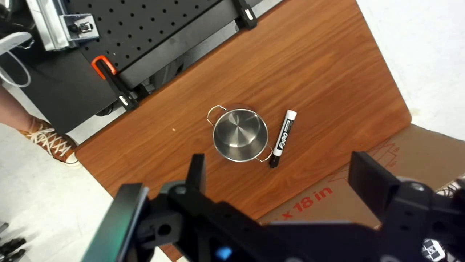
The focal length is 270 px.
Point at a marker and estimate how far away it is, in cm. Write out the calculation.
Position in the image: (291, 114)
Edge pixels: (272, 168), (292, 110)
Size in the image = √((292 - 272)² + (168 - 110)²) = 61 px
Actual size ≈ 12.3 cm
Distance from the camera = focal length × actual size / size in the image = 270 × 12.3 / 61 = 54.4 cm
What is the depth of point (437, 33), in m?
1.11
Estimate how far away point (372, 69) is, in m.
0.50
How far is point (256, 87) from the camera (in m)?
0.50
